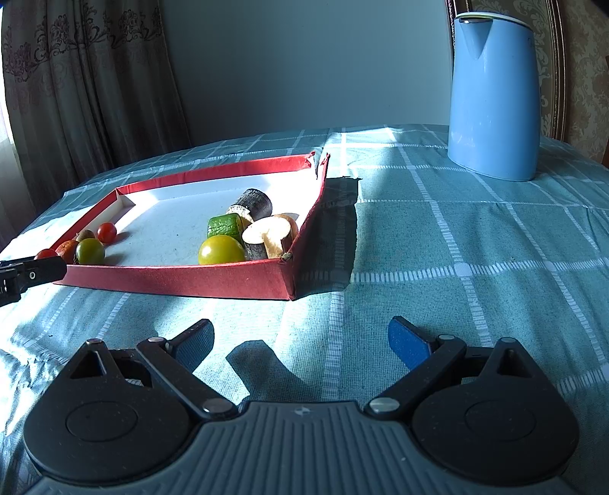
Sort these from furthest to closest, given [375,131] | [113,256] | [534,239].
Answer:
[375,131], [113,256], [534,239]

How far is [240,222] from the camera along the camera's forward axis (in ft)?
0.757

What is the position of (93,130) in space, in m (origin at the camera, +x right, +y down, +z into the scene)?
(-0.798, -0.475, 0.802)

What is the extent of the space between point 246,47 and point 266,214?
3.593 feet

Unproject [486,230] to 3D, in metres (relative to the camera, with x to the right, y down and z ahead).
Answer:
(0.164, -0.020, 0.214)

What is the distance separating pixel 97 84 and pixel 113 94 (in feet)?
0.303

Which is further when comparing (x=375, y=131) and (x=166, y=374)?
(x=375, y=131)

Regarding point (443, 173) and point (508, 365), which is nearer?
point (508, 365)

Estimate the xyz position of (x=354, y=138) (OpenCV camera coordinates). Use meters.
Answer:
(0.098, -0.214, 0.491)

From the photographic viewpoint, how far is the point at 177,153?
24.67 inches

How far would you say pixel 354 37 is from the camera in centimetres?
79.6

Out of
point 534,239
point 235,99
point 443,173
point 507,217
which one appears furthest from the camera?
point 235,99

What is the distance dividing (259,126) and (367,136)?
808mm

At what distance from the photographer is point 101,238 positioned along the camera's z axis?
286 millimetres

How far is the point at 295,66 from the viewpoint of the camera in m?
0.945

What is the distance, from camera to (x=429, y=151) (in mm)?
396

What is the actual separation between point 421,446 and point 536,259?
0.218 m

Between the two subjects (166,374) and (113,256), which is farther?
(113,256)

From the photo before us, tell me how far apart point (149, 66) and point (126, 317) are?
1.348 meters

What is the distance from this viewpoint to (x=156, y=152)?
1160 mm

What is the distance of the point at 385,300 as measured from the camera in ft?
0.574

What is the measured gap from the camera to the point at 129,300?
0.210m

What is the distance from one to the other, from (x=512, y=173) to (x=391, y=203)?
0.668 feet
